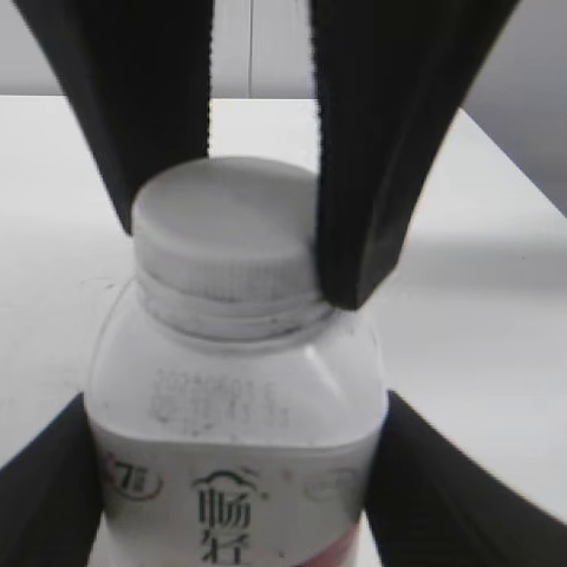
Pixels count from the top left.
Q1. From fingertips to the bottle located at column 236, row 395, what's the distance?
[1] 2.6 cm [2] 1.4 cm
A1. 1

